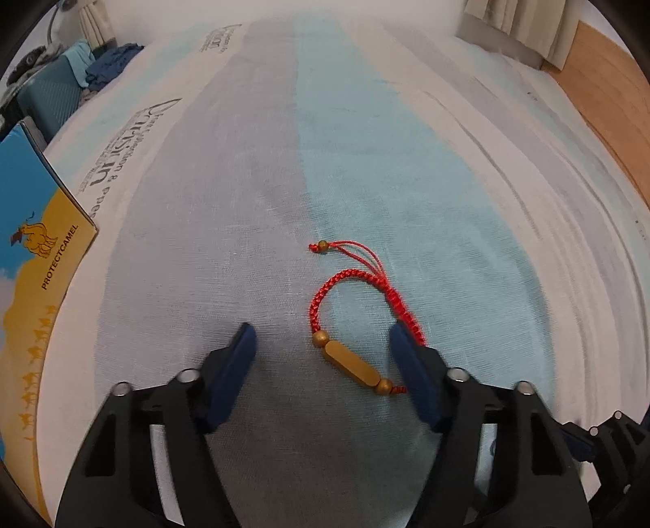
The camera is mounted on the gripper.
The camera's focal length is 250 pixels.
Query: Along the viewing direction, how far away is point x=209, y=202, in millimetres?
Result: 152 millimetres
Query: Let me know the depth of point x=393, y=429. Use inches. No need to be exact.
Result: 4 inches
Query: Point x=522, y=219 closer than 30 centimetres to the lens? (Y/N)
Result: Y
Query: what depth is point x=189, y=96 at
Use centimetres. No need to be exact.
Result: 27 centimetres
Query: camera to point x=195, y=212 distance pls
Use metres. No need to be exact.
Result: 0.15 metres
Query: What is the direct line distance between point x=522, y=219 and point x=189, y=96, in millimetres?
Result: 439 millimetres
